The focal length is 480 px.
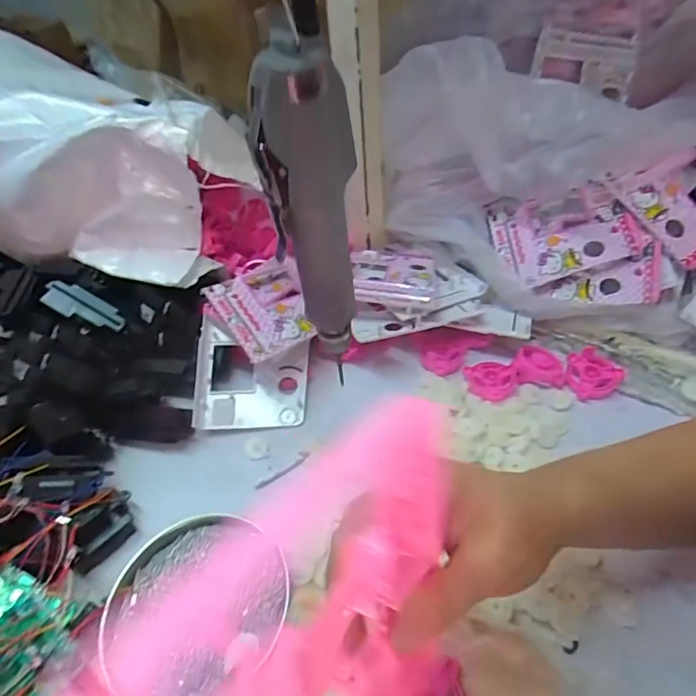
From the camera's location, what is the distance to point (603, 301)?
515 millimetres

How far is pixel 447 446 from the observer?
17.42 inches

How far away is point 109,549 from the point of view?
41.0 centimetres

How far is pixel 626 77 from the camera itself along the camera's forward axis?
0.564 m

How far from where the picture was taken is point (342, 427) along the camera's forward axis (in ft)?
1.608

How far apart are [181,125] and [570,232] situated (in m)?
0.433

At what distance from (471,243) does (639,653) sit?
0.400 meters

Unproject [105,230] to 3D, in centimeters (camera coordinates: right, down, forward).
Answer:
(-29.0, -14.1, 57.7)

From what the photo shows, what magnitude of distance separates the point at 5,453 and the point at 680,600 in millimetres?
541

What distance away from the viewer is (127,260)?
58.8cm

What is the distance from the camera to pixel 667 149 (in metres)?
0.493

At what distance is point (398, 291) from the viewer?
1.759ft

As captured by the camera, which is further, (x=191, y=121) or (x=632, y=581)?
(x=191, y=121)

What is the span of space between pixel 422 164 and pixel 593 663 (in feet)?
1.630

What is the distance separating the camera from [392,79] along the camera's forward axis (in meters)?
0.494

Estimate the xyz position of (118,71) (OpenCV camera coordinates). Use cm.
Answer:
(-50.9, -61.2, 106.7)

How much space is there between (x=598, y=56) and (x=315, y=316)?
1.795 feet

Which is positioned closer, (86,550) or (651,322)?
(86,550)

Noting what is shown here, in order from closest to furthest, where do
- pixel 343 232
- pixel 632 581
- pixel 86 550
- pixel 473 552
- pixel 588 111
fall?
pixel 473 552 → pixel 343 232 → pixel 632 581 → pixel 86 550 → pixel 588 111

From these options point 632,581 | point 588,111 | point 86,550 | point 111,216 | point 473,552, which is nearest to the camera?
point 473,552

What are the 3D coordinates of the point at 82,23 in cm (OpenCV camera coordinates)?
(-66.0, -80.7, 119.6)

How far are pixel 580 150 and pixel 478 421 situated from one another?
0.937ft

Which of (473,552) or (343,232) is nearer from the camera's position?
(473,552)
